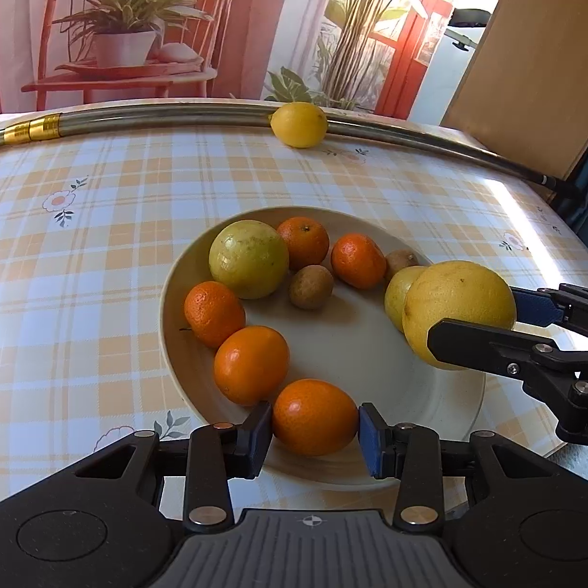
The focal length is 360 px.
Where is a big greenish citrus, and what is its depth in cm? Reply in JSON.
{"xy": [248, 259], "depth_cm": 19.5}
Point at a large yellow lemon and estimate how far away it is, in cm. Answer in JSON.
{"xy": [459, 307], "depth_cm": 15.0}
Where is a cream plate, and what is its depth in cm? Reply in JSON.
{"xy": [169, 312], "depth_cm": 17.4}
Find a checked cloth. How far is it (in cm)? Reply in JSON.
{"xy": [56, 288], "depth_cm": 19.2}
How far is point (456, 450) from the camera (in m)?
0.094
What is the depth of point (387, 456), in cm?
10.3
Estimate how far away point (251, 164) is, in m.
0.331
